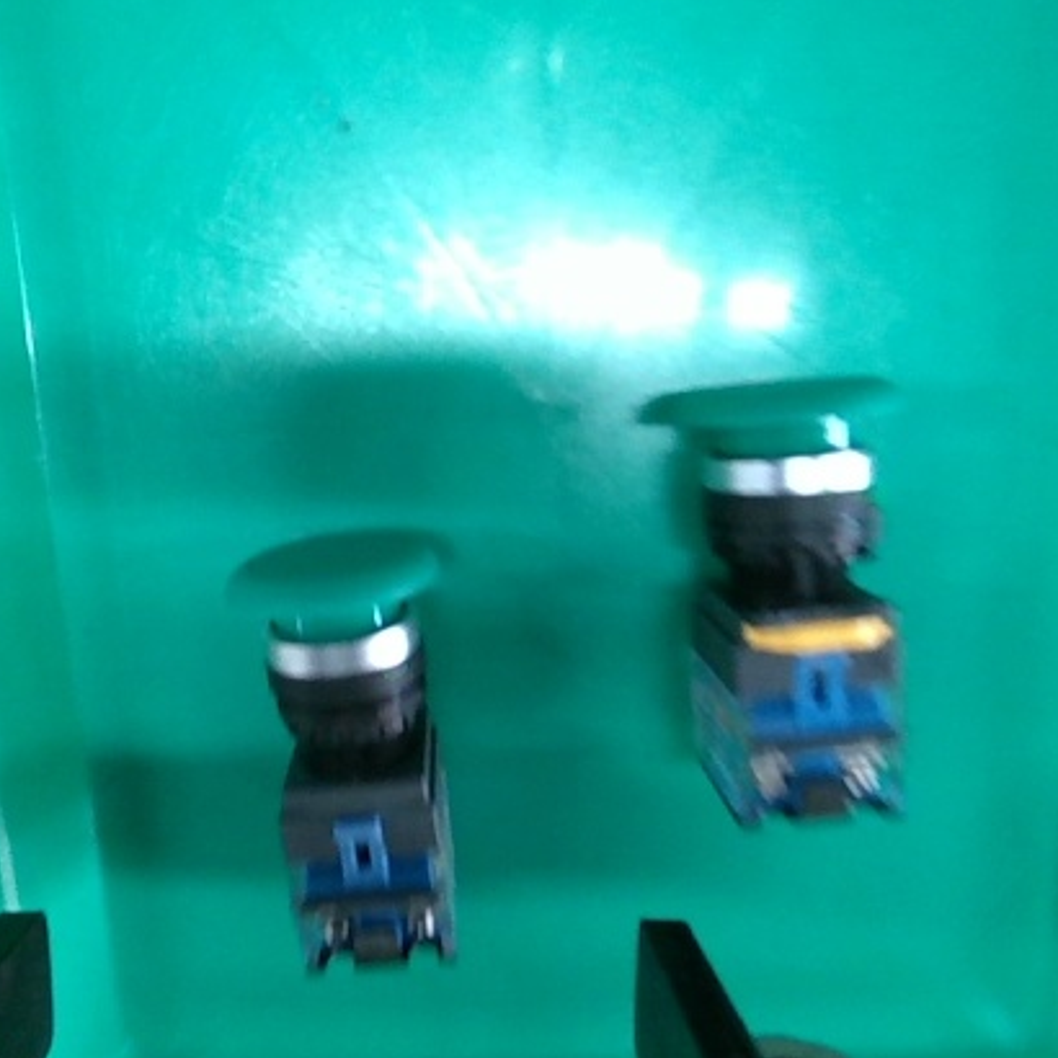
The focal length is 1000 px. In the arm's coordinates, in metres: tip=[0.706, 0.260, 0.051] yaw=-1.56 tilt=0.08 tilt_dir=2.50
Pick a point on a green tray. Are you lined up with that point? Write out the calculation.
Green tray: at (249, 256)
Going straight down, the gripper lands at: (364, 885)
Offset right in the picture ≈ -0.023 m
Offset up in the picture ≈ 0.116 m
Picture right, in the arm's axes = (cos(yaw), sin(yaw)) = (cos(-1.56), sin(-1.56)) = (0.011, -1.000)
Picture up, in the arm's axes = (-sin(yaw), cos(yaw)) = (1.000, 0.011)
Move = offset right · picture right + offset up · picture up = -0.023 · (0.011, -1.000) + 0.116 · (1.000, 0.011) = (0.116, 0.024) m
New position = tip + move = (0.706, 0.260) + (0.116, 0.024) = (0.822, 0.284) m
Distance to move = √(0.116² + 0.024²) = 0.118 m
Lined up (within 0.02 m)? 0.118 ≥ 0.02, so no
